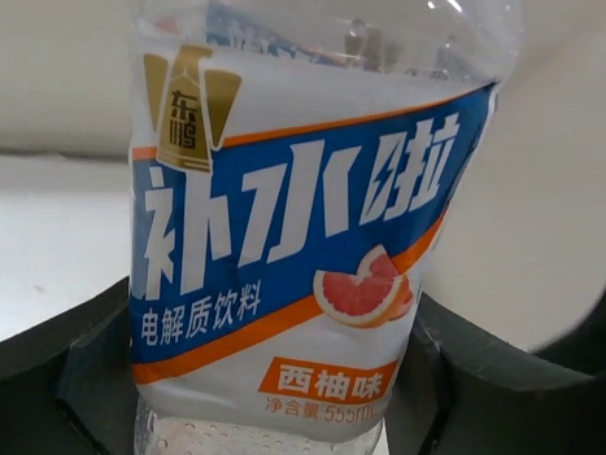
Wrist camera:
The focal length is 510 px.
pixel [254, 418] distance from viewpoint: 3.7 in
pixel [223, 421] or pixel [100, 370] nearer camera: Pixel [100, 370]
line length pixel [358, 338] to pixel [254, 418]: 1.0 in
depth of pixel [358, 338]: 3.5 in
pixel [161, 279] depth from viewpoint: 3.4 in
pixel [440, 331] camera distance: 3.6 in
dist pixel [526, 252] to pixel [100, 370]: 31.9 in
